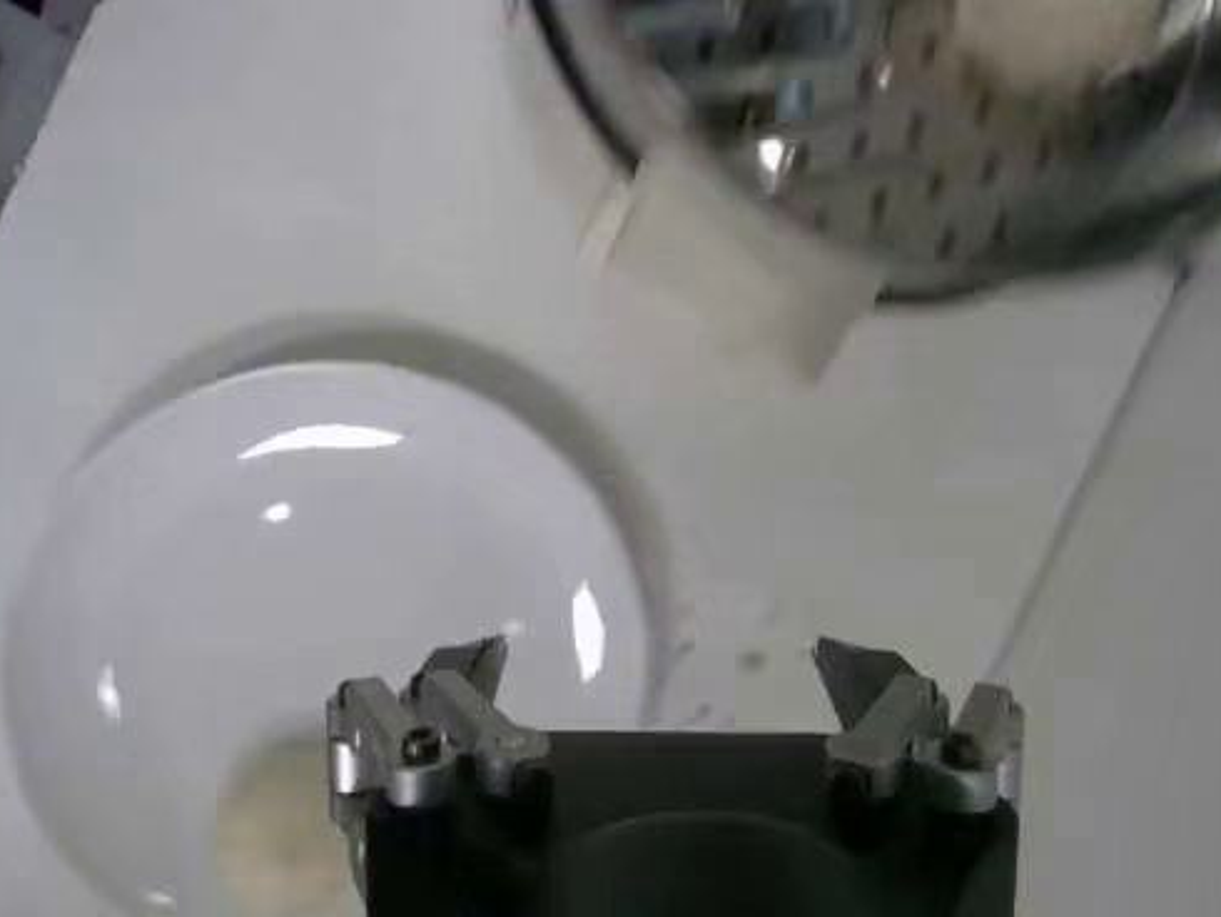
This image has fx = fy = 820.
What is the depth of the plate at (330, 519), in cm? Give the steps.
True span ≈ 31.8 cm
Opposite edges: (31, 801), (564, 460)
Span in the image = sqrt((564 - 31)^2 + (801 - 460)^2) = 633 px
Distance from the camera = focal length * true span / span in the image = 820 * 31.8 / 633 = 41.2 cm
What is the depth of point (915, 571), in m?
0.48
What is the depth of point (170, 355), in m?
0.40
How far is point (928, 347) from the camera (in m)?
0.47
